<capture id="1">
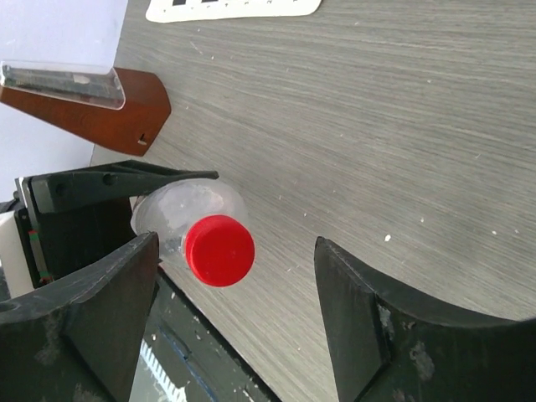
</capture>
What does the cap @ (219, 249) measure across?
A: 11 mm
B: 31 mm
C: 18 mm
B

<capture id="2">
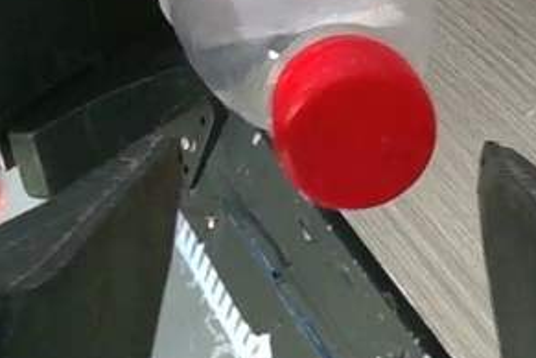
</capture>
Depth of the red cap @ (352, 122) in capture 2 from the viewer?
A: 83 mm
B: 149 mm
B

